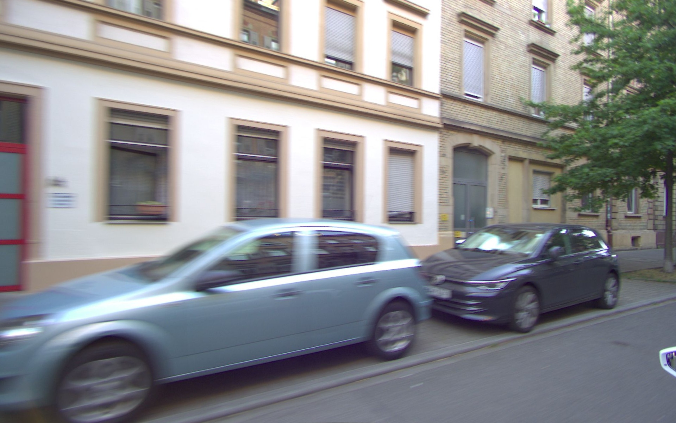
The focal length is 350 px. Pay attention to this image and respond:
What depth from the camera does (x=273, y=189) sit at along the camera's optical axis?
28.1ft

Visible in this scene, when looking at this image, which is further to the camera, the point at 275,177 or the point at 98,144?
the point at 275,177

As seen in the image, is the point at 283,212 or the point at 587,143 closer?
the point at 283,212

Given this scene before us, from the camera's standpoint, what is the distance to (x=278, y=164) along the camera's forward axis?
8211 millimetres

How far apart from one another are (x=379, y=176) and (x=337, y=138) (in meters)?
1.57

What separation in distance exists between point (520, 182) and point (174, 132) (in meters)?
11.9

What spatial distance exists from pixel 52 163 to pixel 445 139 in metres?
9.75

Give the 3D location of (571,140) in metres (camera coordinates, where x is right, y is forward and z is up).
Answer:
(6.64, 9.98, 2.04)

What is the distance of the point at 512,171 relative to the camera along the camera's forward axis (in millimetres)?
13001

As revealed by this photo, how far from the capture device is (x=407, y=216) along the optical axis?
410 inches

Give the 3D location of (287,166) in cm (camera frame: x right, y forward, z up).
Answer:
(-126, 825, 109)

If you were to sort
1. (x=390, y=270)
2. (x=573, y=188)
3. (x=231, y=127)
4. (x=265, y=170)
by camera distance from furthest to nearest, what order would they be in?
(x=573, y=188)
(x=265, y=170)
(x=231, y=127)
(x=390, y=270)

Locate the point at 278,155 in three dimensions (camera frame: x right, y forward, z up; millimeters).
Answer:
(-1466, 8204, 1331)

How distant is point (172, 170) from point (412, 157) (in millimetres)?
6574

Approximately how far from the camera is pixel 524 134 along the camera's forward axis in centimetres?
1282

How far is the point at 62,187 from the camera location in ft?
20.1

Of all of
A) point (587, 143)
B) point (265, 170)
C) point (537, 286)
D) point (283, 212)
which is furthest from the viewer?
point (587, 143)

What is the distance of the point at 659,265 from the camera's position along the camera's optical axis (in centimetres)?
1044

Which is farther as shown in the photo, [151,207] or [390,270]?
[151,207]

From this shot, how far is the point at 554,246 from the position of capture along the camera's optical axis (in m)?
5.08

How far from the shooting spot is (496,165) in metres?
12.3

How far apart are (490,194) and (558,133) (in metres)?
3.19

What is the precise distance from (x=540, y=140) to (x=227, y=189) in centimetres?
1193
